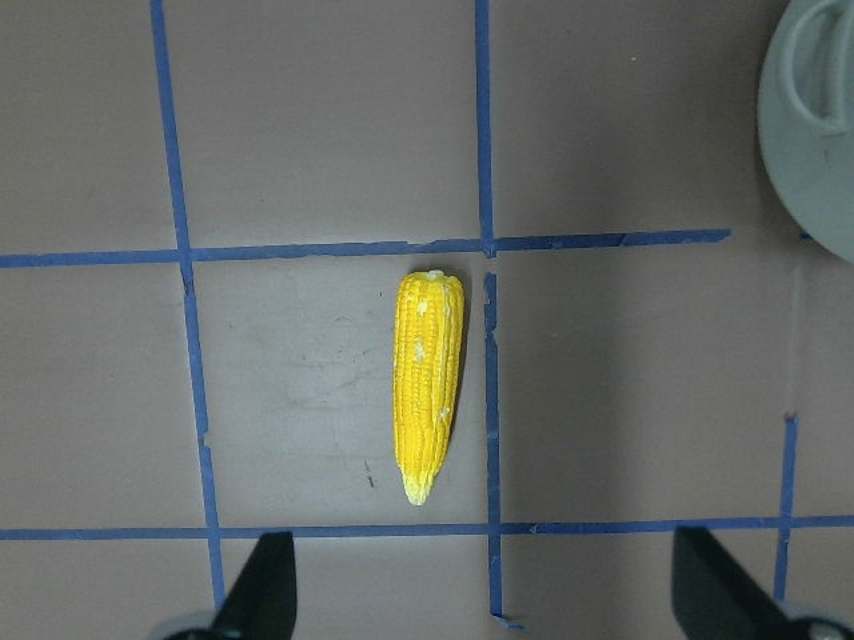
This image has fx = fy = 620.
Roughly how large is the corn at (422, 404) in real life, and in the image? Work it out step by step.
Actual size: about 18.2 cm
Edges: (417, 504), (431, 271)
Apparent size = sqrt((431 - 417)^2 + (504 - 271)^2) = 233 px
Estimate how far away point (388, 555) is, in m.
0.524
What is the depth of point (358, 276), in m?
0.483
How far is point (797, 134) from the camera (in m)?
0.409
